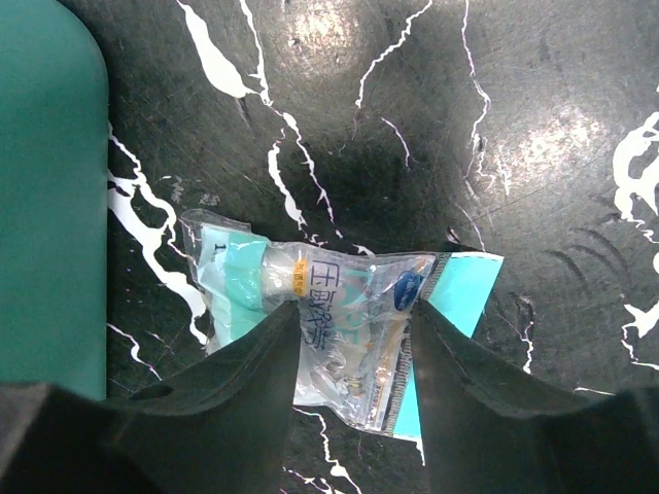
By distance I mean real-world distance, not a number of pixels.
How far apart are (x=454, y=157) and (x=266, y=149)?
56 mm

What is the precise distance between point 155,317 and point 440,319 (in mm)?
107

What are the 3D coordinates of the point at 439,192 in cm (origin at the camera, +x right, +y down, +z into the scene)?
(3.4, -1.6, 13.4)

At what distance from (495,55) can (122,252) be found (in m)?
0.135

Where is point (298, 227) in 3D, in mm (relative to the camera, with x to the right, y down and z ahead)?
(-10, -6, 146)

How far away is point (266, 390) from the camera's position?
9.8 centimetres

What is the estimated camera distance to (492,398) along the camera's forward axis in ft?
0.224

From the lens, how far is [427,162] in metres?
0.131

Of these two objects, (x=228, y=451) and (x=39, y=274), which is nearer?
(x=228, y=451)

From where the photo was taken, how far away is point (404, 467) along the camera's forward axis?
186 millimetres

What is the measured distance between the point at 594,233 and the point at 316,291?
8.9 cm

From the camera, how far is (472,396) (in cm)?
7.0

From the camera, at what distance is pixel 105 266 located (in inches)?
6.24

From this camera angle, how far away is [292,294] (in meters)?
0.144

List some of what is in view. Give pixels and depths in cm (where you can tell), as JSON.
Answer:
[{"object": "medicine kit", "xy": [5, 196], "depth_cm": 10.3}, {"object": "clear packet", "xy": [350, 344]}, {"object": "table", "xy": [562, 125], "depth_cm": 12.1}]

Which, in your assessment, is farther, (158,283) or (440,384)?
(158,283)

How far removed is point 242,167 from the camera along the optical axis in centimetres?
14.0
